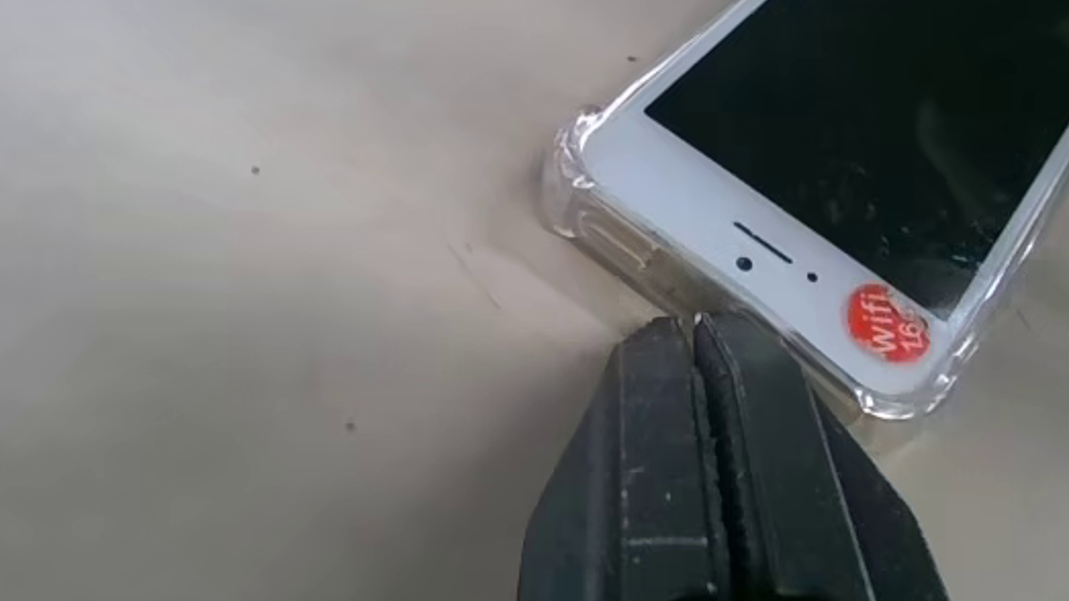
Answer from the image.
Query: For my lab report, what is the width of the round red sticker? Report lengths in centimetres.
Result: 1.1 cm.
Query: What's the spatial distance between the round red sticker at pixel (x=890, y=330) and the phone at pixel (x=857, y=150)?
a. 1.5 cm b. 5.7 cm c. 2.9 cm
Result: c
